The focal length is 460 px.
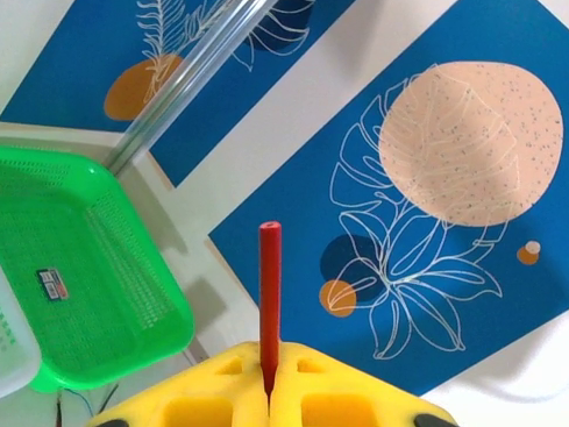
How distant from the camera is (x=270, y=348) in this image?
8.0 centimetres

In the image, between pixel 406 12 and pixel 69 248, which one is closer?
pixel 406 12

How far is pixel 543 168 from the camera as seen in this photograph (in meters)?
0.619

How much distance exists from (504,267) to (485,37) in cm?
31.8

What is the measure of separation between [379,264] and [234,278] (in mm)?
263

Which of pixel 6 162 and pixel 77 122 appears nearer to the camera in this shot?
pixel 6 162

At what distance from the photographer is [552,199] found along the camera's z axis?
618 mm

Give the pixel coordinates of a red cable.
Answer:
[270, 280]

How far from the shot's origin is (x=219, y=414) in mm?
74

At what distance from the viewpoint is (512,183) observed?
2.084 feet

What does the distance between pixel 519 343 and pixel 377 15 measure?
51.4 cm

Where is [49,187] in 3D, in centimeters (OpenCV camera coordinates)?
(-39.4, -4.3, 74.6)

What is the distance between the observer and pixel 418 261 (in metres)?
0.694

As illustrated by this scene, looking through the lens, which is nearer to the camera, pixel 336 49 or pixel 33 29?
pixel 33 29

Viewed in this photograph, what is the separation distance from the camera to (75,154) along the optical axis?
74.7 cm

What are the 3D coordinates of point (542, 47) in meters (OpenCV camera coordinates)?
(0.340, -0.219, 0.606)

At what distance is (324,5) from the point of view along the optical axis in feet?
2.343

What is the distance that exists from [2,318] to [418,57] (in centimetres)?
63.8
